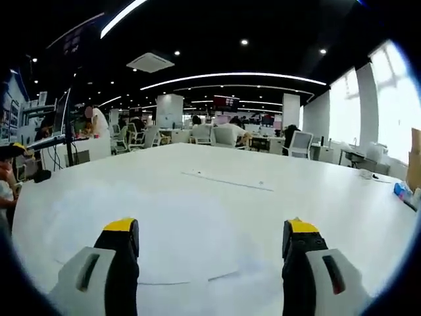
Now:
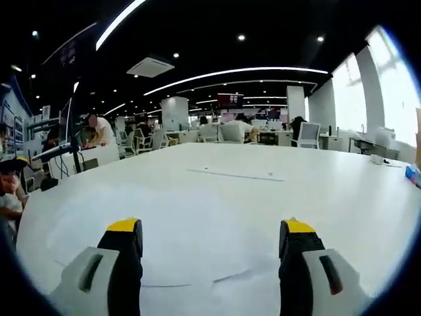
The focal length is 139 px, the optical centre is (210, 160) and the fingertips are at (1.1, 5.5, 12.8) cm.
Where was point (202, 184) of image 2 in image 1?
[196, 187]
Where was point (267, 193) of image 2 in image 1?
[257, 201]
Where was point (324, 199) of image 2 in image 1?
[310, 209]
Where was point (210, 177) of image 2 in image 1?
[204, 181]
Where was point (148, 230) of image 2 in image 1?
[144, 230]
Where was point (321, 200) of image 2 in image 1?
[308, 210]
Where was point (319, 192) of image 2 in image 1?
[306, 203]
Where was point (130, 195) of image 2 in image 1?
[125, 194]
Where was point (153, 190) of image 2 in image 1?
[148, 190]
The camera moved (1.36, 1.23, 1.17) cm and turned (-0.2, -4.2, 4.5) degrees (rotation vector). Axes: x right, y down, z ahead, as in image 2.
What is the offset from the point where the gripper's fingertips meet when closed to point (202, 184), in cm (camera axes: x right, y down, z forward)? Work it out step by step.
In image 1: (196, 187)
Lens distortion: small
With the camera's turn undone = (196, 187) rotated by (0.2, 4.2, -4.5) degrees = (208, 187)
Disparity in x = 208 - 202 = 6 px, too small to triangulate
Depth ≈ 33.3 cm
Right of the camera = (x - centre x) * depth / focal length = (202 - 210) * 33.3 / 139 = -1.9 cm
Down from the camera = (y - centre y) * depth / focal length = (184 - 160) * 33.3 / 139 = 5.7 cm
From the fingertips = (right, down, depth) - fingertips = (-1.9, 5.7, 33.3) - (1.1, 5.5, 12.8) = (-3.0, 0.2, 20.5) cm
Between the fingers? no
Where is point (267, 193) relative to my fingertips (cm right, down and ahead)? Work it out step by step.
In image 1: (257, 201)
Lens distortion: small
With the camera's turn undone = (257, 201) rotated by (0.2, 4.2, -4.5) degrees = (272, 197)
Disparity in x = 272 - 267 = 5 px, too small to triangulate
Depth ≈ 26.2 cm
Right of the camera ≈ 11.6 cm
Down from the camera ≈ 6.9 cm
From the fingertips = (right, down, depth) - fingertips = (11.6, 6.9, 26.2) - (1.1, 5.5, 12.8) = (10.5, 1.4, 13.4) cm
Between the fingers? no
